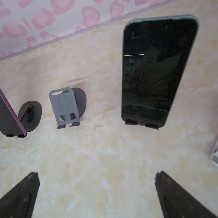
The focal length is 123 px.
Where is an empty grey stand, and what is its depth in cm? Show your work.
Location: (64, 107)
Endpoints: (53, 110), (86, 103)
Size in the image = sqrt((86 - 53)^2 + (110 - 103)^2) = 34 px
Actual size: about 7.8 cm
Depth = focal length * actual size / size in the image = 123 * 7.8 / 34 = 28.2 cm
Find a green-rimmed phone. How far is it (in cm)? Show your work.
Location: (158, 71)
Endpoints: (145, 126), (162, 17)
Size in the image = sqrt((162 - 145)^2 + (126 - 17)^2) = 110 px
Actual size: about 14.4 cm
Depth = focal length * actual size / size in the image = 123 * 14.4 / 110 = 16.1 cm
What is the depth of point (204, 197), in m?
0.193
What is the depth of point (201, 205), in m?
0.063
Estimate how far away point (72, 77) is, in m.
0.336
